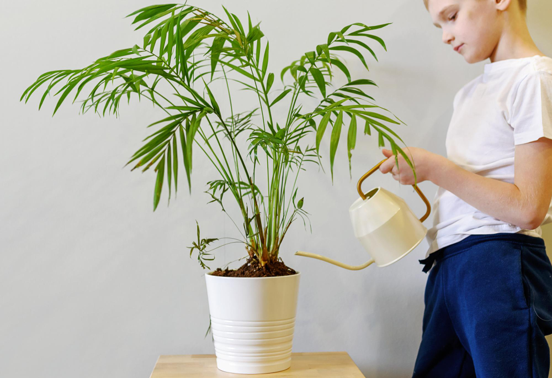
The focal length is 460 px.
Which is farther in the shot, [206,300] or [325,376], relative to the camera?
[206,300]

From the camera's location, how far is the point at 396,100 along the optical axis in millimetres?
1169

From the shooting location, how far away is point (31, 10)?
3.61ft

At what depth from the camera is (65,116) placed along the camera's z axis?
3.64ft

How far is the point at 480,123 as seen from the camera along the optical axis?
0.93 metres

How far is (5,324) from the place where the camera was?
1091 mm

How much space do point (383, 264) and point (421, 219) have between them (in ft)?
0.42

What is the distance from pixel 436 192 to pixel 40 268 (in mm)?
961

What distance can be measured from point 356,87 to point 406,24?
20 centimetres

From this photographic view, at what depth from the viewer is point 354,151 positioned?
117 cm

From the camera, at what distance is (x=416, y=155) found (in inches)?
35.2

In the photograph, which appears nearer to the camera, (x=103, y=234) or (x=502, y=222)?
(x=502, y=222)

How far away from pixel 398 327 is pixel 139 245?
0.68 meters

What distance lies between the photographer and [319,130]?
70 centimetres

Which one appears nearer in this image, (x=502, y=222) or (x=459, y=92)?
(x=502, y=222)

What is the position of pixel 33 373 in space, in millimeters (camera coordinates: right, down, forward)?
(-575, 436, 1100)

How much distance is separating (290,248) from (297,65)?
448 mm

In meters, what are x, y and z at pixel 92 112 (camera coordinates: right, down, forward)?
(-0.44, -0.18, 1.11)

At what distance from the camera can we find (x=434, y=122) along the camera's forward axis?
1177 millimetres

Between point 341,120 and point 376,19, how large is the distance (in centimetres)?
53

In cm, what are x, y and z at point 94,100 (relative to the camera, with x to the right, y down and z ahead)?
(-43, -21, 110)
